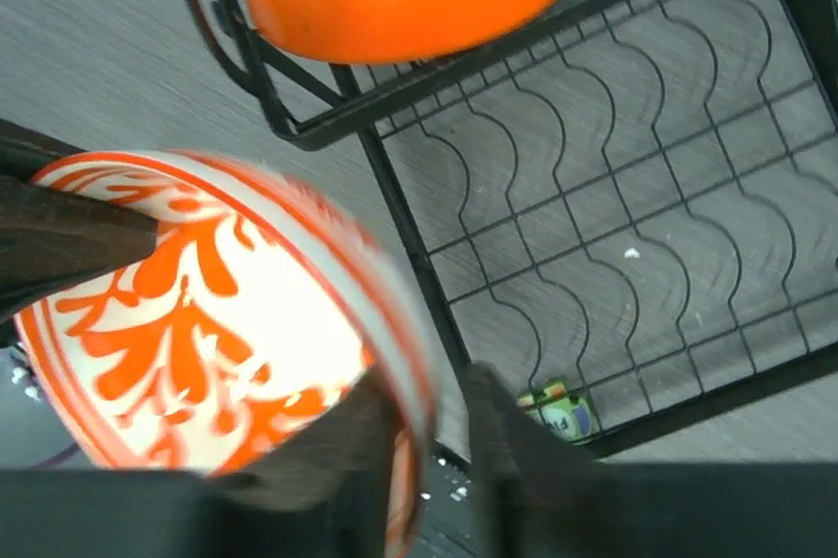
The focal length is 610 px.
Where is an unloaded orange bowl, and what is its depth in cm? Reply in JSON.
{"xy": [345, 9], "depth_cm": 16.9}
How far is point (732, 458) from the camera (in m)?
0.44
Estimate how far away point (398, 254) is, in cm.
45.3
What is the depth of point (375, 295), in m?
0.12
